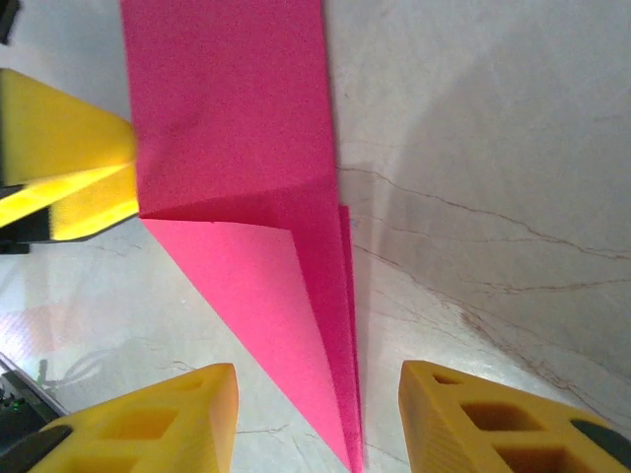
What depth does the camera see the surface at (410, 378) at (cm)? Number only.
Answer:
8
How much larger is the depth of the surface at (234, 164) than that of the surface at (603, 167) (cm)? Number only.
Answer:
6
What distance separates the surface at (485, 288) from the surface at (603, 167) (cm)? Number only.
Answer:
4
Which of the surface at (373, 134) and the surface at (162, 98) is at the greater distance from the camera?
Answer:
surface at (162, 98)
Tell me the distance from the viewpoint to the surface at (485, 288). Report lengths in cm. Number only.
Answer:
10
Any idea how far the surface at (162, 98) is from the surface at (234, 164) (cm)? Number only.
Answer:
5
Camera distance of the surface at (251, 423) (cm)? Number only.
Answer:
17
